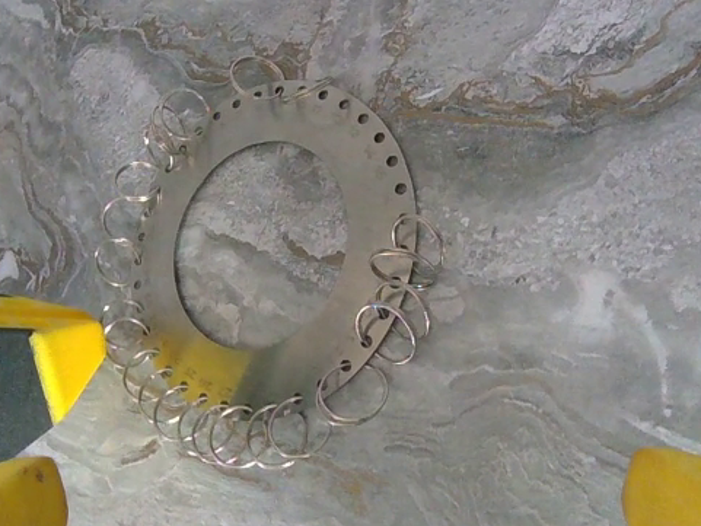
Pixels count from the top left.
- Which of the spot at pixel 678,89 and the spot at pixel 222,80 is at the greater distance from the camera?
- the spot at pixel 222,80
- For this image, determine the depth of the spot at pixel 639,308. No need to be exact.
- 0.16 m
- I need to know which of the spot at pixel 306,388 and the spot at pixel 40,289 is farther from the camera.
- the spot at pixel 40,289
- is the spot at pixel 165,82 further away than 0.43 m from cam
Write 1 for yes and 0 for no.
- 0
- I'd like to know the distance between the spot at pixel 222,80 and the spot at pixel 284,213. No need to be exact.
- 0.08 m
